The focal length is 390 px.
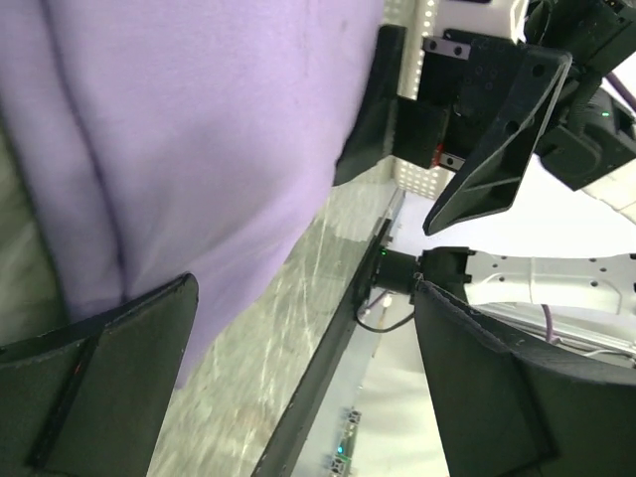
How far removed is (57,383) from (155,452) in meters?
0.121

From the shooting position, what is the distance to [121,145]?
9.7 cm

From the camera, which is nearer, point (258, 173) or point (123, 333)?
point (123, 333)

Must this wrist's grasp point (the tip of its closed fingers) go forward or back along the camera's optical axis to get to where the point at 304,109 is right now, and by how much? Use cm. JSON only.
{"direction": "forward", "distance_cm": 3.7}

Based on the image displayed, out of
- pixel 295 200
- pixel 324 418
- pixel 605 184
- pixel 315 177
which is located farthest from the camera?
pixel 324 418

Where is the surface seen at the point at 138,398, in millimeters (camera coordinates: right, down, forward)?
(-49, 43, 106)

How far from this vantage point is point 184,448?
196mm

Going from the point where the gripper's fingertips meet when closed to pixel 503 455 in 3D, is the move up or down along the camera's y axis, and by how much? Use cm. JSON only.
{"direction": "down", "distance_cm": 2.5}

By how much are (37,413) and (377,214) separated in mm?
531

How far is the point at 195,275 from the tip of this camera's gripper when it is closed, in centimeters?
4.1

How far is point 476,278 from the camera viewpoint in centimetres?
52.5

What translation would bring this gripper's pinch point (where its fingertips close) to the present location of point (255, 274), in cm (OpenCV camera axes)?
(-2.5, 0.0, 5.1)

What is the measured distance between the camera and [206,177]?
13.2cm

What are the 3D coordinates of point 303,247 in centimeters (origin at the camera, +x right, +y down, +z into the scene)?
(-1.0, 0.5, 29.5)

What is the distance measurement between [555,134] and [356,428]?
851 millimetres

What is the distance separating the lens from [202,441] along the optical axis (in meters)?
0.212

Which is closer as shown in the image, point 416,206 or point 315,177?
point 315,177

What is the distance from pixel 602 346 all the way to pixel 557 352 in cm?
98.8

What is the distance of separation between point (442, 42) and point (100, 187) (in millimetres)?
259

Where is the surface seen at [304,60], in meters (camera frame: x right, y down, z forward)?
(-0.005, -0.082, 0.175)

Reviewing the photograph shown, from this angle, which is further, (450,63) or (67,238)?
(450,63)

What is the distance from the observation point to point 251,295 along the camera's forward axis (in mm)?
209

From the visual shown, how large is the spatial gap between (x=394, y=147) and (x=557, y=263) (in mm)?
308

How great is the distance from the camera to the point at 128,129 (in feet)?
0.317

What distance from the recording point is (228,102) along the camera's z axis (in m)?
0.129

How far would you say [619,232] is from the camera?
742 mm

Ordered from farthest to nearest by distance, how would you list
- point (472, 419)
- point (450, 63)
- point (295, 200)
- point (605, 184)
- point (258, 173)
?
point (605, 184), point (450, 63), point (295, 200), point (258, 173), point (472, 419)
